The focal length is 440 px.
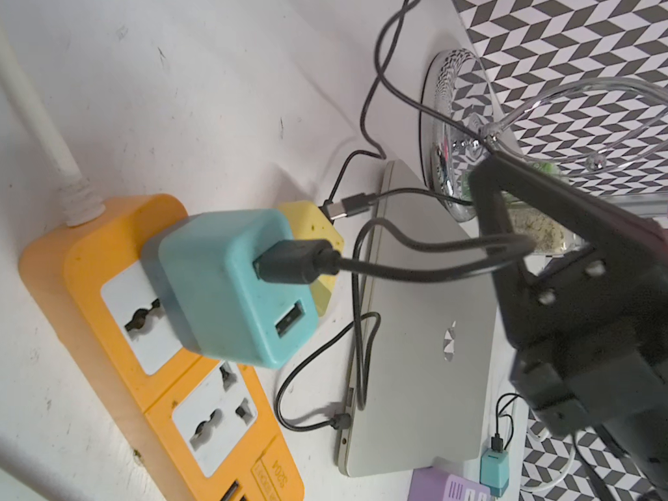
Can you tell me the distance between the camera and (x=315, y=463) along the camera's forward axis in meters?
0.29

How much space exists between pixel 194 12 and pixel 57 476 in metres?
0.20

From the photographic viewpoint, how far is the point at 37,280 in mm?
127

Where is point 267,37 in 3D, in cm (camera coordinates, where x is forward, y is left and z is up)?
(24.8, 3.9, 11.2)

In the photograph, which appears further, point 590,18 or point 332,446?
point 590,18

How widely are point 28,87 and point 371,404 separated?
0.917 feet

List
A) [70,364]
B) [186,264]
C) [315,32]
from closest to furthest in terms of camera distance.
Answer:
[186,264]
[70,364]
[315,32]

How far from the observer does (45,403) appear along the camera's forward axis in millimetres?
139

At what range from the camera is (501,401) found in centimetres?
66.4

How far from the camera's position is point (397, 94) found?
0.39 metres

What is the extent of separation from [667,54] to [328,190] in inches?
18.11

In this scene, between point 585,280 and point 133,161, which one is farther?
point 585,280

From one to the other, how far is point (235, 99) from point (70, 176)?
103 mm

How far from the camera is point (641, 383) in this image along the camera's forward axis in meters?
0.19

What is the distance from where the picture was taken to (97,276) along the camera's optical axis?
0.13 meters

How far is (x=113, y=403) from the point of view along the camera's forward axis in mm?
150

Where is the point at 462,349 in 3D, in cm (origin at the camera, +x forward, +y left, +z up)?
(49.6, -13.2, -10.1)

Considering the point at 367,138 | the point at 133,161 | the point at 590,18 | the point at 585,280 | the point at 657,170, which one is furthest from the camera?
the point at 657,170

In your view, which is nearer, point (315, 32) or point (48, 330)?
point (48, 330)

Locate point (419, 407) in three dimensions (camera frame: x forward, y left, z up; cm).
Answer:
(39.7, -7.1, -13.0)

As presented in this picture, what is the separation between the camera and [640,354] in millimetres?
184

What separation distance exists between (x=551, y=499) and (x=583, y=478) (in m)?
0.07

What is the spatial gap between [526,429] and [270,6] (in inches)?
32.71
